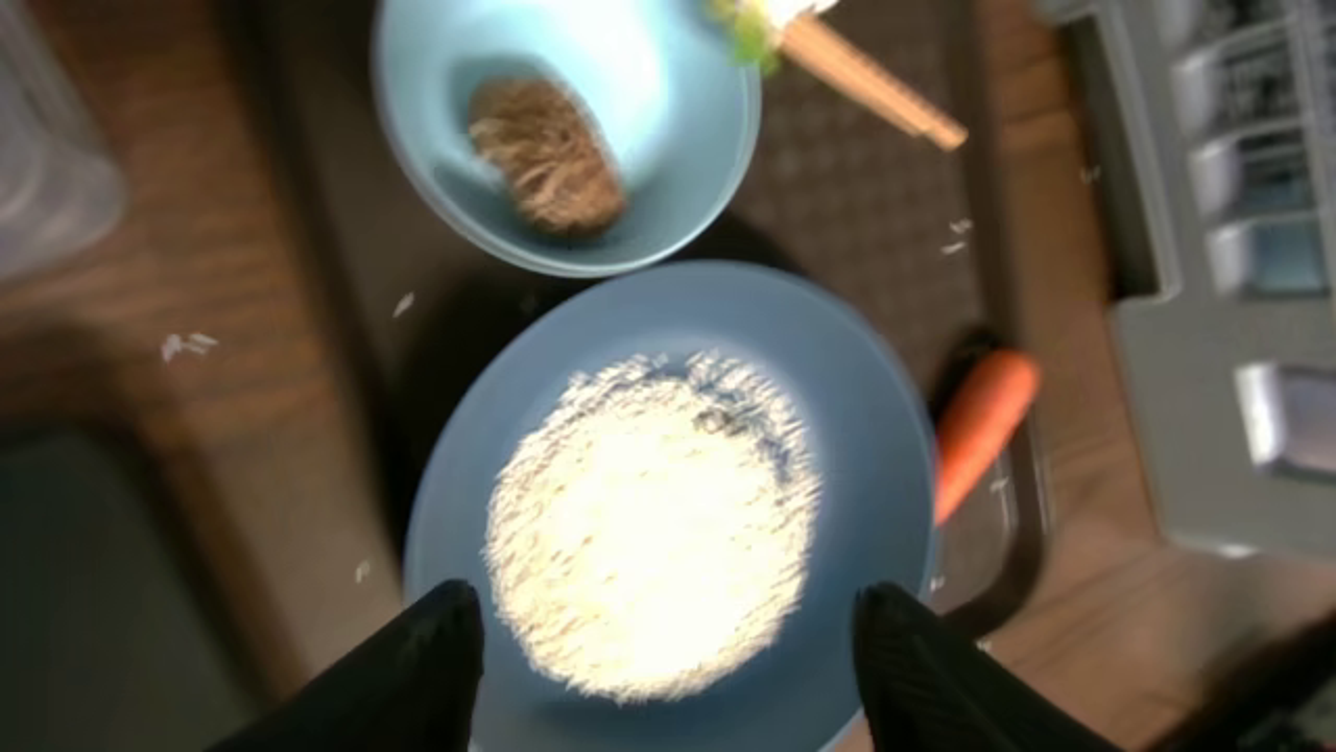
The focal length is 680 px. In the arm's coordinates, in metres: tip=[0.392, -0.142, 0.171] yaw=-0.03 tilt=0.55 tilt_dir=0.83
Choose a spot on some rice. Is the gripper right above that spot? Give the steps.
Rice: pixel (652, 510)
Where the gripper would land: (501, 449)
Error right in the picture ≈ 0.062 m
Error up in the picture ≈ -0.030 m
Picture right, in the arm's axes = (cos(yaw), sin(yaw)) = (cos(-0.03), sin(-0.03)) = (1.000, -0.030)
Picture up, in the arm's axes = (-sin(yaw), cos(yaw)) = (0.030, 1.000)
Move = error right × picture right + error up × picture up = 0.062 × (1.000, -0.030) + (-0.030) × (0.030, 1.000) = (0.061, -0.032) m
Target = tip + move = (0.392, -0.142) + (0.061, -0.032) = (0.453, -0.174) m
Length of the move = √(0.061² + (-0.032)²) = 0.069 m
Lined up (within 0.02 m)? 0.069 ≥ 0.02, so no
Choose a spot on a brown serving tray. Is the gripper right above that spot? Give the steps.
Brown serving tray: pixel (856, 197)
Where the gripper would land: (501, 449)
Error right in the picture ≈ 0.159 m
Error up in the picture ≈ 0.106 m
Picture right, in the arm's axes = (cos(yaw), sin(yaw)) = (cos(-0.03), sin(-0.03)) = (1.000, -0.030)
Picture up, in the arm's axes = (-sin(yaw), cos(yaw)) = (0.030, 1.000)
Move = error right × picture right + error up × picture up = 0.159 × (1.000, -0.030) + 0.106 × (0.030, 1.000) = (0.162, 0.101) m
Target = tip + move = (0.392, -0.142) + (0.162, 0.101) = (0.554, -0.041) m
Length of the move = √(0.162² + 0.101²) = 0.191 m
Lined up (within 0.02 m)? 0.191 ≥ 0.02, so no
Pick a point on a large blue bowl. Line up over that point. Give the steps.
Large blue bowl: pixel (637, 53)
Where the gripper would land: (501, 449)
Error right in the picture ≈ 0.050 m
Error up in the picture ≈ 0.149 m
Picture right, in the arm's axes = (cos(yaw), sin(yaw)) = (cos(-0.03), sin(-0.03)) = (1.000, -0.030)
Picture up, in the arm's axes = (-sin(yaw), cos(yaw)) = (0.030, 1.000)
Move = error right × picture right + error up × picture up = 0.050 × (1.000, -0.030) + 0.149 × (0.030, 1.000) = (0.054, 0.147) m
Target = tip + move = (0.392, -0.142) + (0.054, 0.147) = (0.446, 0.005) m
Length of the move = √(0.054² + 0.147²) = 0.157 m
Lined up before moving (within 0.02 m)? 0.157 ≥ 0.02, so no
